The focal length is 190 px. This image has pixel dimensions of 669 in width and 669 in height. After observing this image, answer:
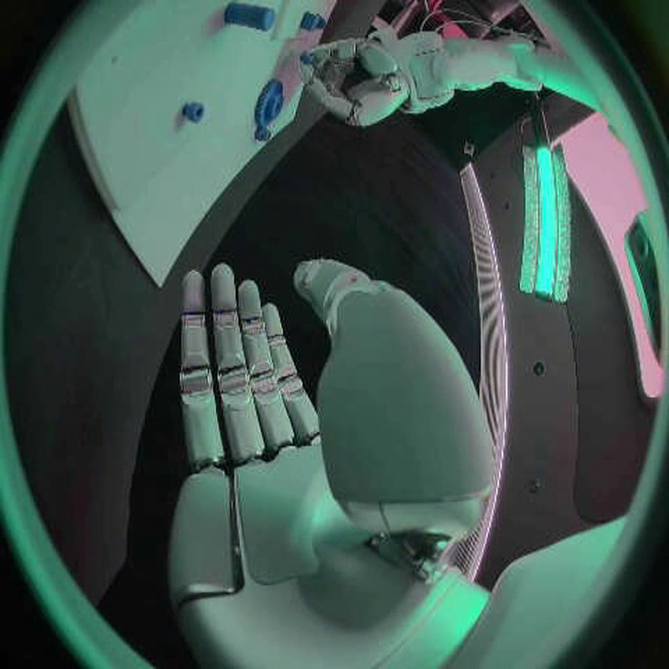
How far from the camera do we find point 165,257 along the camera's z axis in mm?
158

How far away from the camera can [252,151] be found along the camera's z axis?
239mm

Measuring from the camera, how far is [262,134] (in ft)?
0.707
